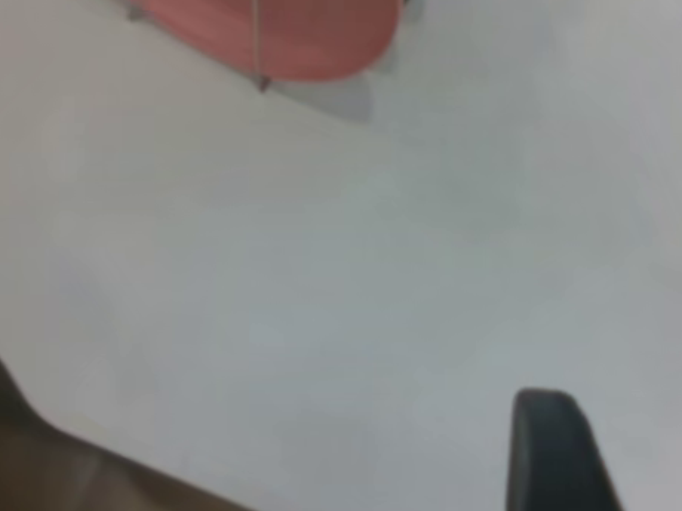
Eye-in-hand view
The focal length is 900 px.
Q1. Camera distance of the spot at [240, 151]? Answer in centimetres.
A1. roughly 50.5cm

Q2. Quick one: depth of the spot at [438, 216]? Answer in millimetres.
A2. roughly 514mm

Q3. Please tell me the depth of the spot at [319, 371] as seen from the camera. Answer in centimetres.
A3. roughly 48.0cm

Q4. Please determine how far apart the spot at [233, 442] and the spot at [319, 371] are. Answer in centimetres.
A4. roughly 5.8cm

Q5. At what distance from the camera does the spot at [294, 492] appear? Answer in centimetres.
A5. roughly 46.2cm

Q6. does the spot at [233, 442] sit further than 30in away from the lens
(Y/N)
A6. N

